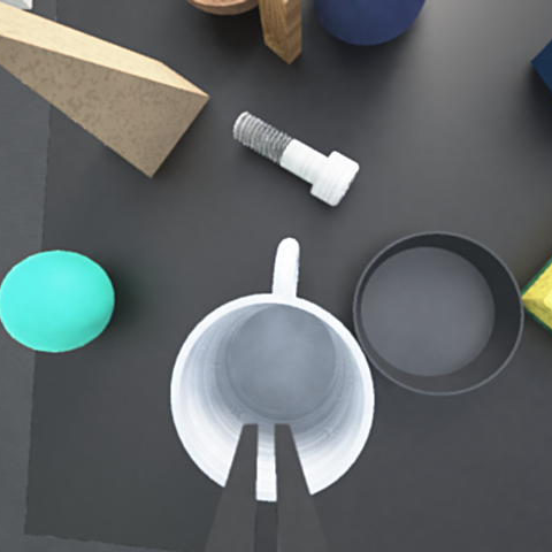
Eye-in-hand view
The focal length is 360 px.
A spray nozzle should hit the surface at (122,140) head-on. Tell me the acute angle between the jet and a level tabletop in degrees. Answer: 0°
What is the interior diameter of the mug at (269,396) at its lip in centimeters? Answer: 8.3 centimetres
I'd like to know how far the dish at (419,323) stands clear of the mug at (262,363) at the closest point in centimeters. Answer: 1.0 centimetres
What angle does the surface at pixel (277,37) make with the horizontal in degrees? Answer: 90°
